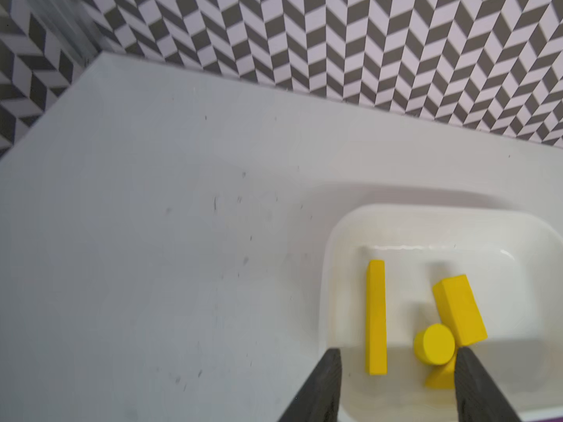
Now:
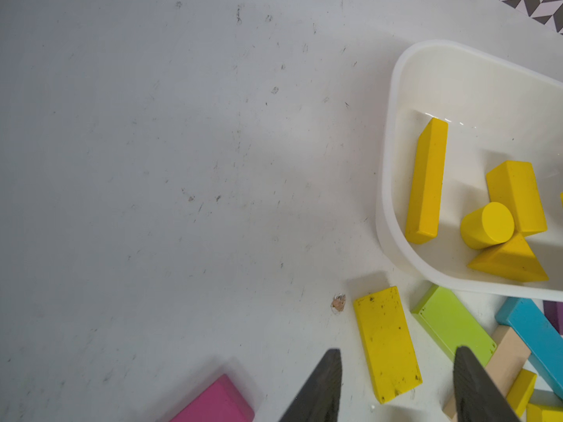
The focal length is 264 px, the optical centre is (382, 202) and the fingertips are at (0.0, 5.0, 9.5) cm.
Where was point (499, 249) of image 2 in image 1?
[445, 369]
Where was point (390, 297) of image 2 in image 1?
out of view
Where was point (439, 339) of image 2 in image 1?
out of view
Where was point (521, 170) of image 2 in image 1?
[456, 285]
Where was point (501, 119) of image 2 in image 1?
[437, 237]
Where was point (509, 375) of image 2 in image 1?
out of view
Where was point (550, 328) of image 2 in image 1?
out of view
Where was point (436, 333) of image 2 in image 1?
out of view
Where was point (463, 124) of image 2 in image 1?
[406, 248]
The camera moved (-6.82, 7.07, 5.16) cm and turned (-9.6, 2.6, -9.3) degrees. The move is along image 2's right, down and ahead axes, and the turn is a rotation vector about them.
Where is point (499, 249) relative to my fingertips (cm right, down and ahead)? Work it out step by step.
Match in image 1: (445, 369)
Lens distortion: small
With the camera's turn undone = (445, 369) rotated by (9.6, -2.6, 9.3) degrees = (406, 318)
Shift in x = 406 - 499 = -93 px
Pixels from centre = 406 - 382 = 24 px
Depth = (focal length * move right - pixels from centre * move ahead) / shift = (264 * (-6.82) - 24 * 5.16) / (-93) = (-1800.48 - 123.84) / (-93) = -1924.32 / (-93) = 20.7 cm
Right of the camera ~ 9.1 cm
Down from the camera ~ 3.4 cm
Offset = (right, down, depth) - fingertips = (9.1, 3.4, 20.7) - (0.0, 5.0, 9.5) = (9.1, -1.6, 11.2) cm
Is that point where the fingertips would close? no
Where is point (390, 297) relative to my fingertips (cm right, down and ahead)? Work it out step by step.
Match in image 1: out of view, so can't triangulate
Estimated depth ~ 18.7 cm
Right of the camera ~ 0.5 cm
Down from the camera ~ 6.3 cm
Offset = (right, down, depth) - fingertips = (0.5, 6.3, 18.7) - (0.0, 5.0, 9.5) = (0.5, 1.3, 9.2) cm
Is that point where the fingertips would close? no
